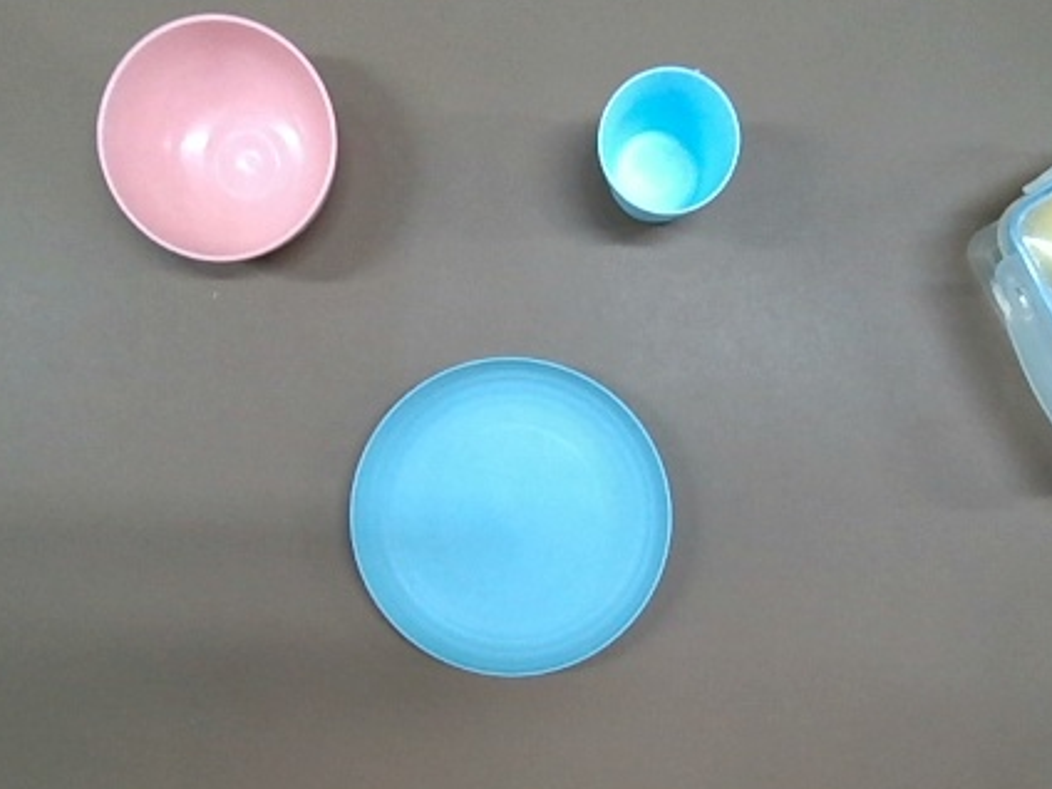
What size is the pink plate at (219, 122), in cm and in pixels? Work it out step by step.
Actual size: about 13.4 cm
Opposite edges: (217, 16), (217, 259)
Size in the image = 259 - 16 = 243 px
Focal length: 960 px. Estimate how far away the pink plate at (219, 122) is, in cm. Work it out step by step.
Depth = focal length * actual size / size in the image = 960 * 13.4 / 243 = 52.9 cm
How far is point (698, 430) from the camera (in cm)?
60.9
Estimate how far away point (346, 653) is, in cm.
62.7
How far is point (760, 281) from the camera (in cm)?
59.7
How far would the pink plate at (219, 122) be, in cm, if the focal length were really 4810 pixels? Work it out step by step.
Depth = focal length * actual size / size in the image = 4810 * 13.4 / 243 = 265.2 cm
